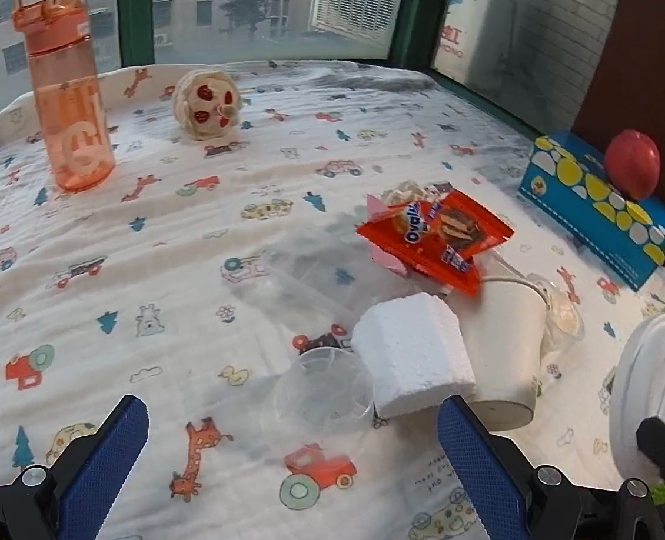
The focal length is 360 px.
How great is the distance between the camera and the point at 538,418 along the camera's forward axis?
0.219m

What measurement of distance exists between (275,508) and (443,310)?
14.4 cm

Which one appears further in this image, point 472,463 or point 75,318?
point 75,318

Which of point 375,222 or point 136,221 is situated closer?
point 375,222

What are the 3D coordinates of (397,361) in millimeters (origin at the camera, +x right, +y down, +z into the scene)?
(35, 48, 188)

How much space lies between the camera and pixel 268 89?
561 mm

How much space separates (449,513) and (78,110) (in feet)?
1.451

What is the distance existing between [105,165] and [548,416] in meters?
0.473

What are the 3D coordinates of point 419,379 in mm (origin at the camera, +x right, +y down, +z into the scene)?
(46, 56, 178)

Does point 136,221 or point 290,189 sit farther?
point 290,189

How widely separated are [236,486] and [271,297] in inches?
5.33

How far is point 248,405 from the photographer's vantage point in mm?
200

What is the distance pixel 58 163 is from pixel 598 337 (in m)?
0.571

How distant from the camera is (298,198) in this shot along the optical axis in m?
0.347

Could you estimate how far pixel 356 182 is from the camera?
1.268 ft

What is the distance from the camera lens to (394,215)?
0.764 ft

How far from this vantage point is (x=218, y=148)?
0.397 metres

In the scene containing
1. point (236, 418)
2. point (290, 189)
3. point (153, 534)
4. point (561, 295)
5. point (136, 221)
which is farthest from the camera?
point (290, 189)

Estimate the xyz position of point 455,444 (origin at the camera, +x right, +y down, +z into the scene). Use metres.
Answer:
(0.040, 0.053, 0.100)

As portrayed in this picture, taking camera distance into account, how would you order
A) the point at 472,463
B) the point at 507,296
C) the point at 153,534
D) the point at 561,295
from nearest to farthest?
the point at 472,463
the point at 153,534
the point at 507,296
the point at 561,295

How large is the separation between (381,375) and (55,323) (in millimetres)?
230

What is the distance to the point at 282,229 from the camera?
0.312m

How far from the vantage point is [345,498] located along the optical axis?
0.170 metres
